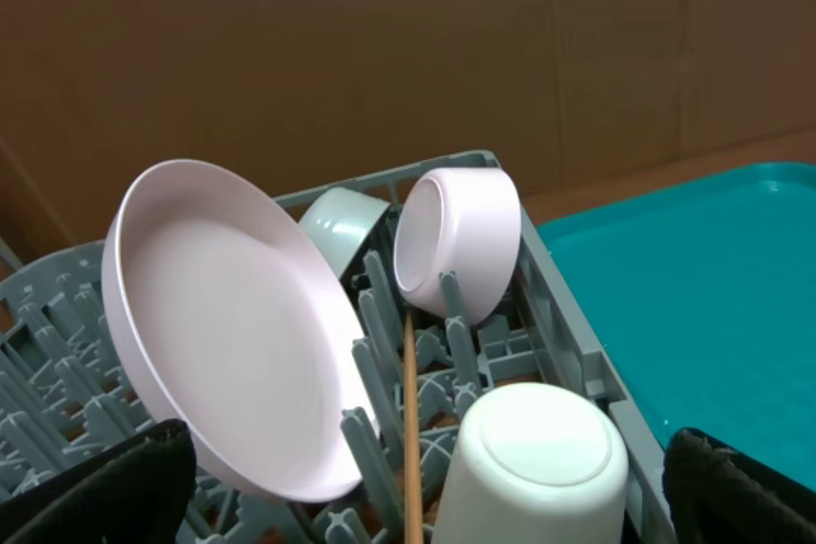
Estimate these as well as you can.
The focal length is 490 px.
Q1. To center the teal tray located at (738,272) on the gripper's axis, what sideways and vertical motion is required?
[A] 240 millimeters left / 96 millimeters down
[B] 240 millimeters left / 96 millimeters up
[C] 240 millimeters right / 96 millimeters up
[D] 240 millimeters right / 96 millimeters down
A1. [D]

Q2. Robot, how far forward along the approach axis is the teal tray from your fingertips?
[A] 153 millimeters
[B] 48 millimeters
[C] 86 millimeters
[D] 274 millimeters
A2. [D]

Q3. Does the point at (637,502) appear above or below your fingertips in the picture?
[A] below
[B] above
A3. [A]

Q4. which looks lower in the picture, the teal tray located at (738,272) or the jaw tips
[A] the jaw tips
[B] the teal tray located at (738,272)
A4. [A]

